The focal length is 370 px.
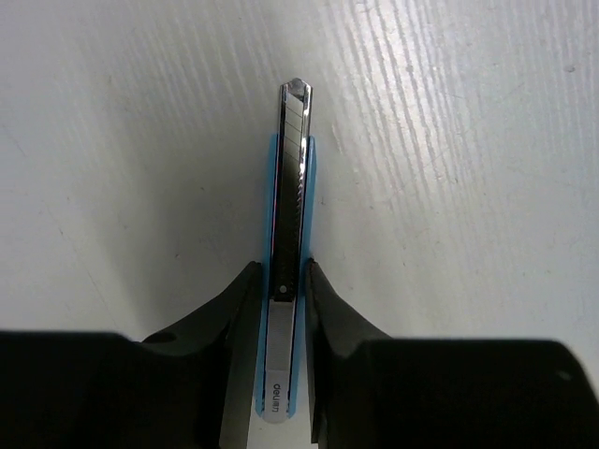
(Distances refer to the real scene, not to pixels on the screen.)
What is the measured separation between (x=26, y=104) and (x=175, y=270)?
8.1cm

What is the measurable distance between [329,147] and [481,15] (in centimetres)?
6.4

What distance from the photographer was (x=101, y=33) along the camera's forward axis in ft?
0.404

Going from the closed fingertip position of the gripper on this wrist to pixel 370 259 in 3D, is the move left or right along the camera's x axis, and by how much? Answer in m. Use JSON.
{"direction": "right", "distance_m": 0.034}

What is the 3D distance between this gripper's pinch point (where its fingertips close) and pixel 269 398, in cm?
5.9

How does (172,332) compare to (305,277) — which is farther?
(305,277)

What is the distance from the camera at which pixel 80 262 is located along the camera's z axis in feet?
0.495

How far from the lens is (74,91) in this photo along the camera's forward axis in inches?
5.09

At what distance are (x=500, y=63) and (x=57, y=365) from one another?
0.143 meters

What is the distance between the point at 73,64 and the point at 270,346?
12.8 cm

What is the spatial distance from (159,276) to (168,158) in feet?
0.162

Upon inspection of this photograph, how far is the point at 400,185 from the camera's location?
0.445 ft

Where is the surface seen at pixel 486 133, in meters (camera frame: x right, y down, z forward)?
(0.066, -0.034, 0.129)

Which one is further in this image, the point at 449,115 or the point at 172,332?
the point at 449,115

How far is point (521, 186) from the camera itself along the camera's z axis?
5.29 inches

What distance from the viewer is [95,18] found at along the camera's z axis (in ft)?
0.399

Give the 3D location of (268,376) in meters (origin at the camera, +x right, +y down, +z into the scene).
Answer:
(-0.014, 0.063, 0.157)

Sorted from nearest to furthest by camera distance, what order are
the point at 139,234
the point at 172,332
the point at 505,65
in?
1. the point at 172,332
2. the point at 505,65
3. the point at 139,234

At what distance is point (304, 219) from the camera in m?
0.138

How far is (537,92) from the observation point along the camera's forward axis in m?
0.124

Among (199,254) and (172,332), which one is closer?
(172,332)

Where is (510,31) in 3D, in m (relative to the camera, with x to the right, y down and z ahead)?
(0.069, -0.065, 0.118)

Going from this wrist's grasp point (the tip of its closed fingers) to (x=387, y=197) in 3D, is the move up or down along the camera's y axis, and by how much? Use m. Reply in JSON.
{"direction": "up", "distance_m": 0.029}

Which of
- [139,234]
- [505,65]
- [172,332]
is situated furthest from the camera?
[139,234]

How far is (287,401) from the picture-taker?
0.161m

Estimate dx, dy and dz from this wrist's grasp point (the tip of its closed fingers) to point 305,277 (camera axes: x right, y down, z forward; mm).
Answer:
(8, 1, -15)

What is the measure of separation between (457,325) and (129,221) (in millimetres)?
141
